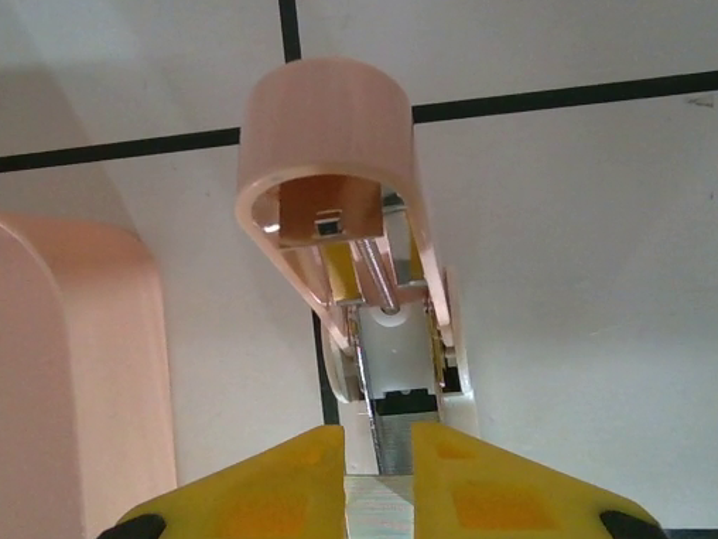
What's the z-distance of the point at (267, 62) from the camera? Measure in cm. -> about 12.6 centimetres
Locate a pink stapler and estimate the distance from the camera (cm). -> (325, 120), 5.9 centimetres
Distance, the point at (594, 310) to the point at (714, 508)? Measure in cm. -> about 5.2 centimetres
